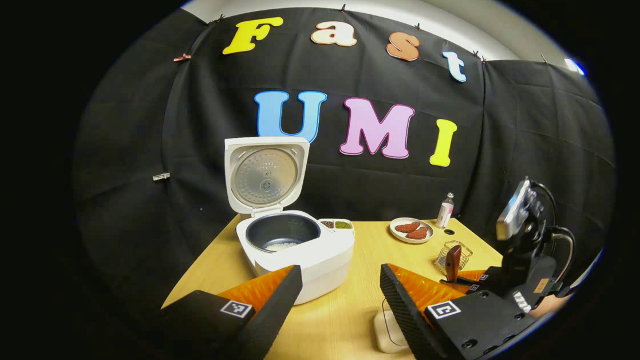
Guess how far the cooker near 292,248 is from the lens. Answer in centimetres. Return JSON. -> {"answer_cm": 34.4}
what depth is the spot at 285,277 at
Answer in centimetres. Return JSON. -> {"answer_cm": 12.2}
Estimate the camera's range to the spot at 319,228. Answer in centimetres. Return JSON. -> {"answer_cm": 49.5}
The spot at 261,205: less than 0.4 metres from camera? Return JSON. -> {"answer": false}
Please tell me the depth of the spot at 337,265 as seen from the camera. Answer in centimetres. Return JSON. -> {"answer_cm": 35.2}
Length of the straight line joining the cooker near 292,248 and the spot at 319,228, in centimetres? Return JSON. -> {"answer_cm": 16.1}
